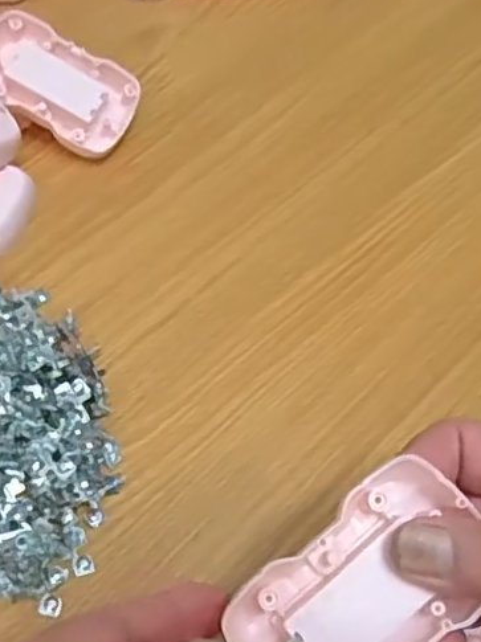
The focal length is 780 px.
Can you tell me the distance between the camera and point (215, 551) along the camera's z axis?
33.5cm

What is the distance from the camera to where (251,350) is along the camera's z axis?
38.9cm

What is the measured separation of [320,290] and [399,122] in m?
0.133

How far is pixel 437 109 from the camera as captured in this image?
49.7cm

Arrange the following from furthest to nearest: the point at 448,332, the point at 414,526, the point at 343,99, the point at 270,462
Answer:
1. the point at 343,99
2. the point at 448,332
3. the point at 270,462
4. the point at 414,526

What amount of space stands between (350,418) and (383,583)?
0.430 ft

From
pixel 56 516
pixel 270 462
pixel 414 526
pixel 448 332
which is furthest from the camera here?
pixel 448 332

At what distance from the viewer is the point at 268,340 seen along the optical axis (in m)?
0.393

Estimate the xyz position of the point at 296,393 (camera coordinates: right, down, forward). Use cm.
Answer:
(2.6, 3.5, 37.7)

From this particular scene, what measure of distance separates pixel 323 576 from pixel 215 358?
156 millimetres

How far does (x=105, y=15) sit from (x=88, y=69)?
89 millimetres

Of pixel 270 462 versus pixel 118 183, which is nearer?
pixel 270 462

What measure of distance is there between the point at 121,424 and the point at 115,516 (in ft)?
0.150

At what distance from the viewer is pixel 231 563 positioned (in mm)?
334

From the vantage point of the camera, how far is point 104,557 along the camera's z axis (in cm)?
32.5

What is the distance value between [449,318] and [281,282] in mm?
88

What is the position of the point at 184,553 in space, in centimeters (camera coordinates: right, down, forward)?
(-2.4, 10.2, 33.1)

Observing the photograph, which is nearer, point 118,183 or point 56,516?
point 56,516

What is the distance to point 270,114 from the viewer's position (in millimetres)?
474

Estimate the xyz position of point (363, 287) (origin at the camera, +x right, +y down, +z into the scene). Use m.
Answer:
(0.064, -0.016, 0.419)

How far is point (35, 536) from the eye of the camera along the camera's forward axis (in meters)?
0.319

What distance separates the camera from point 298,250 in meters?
0.428
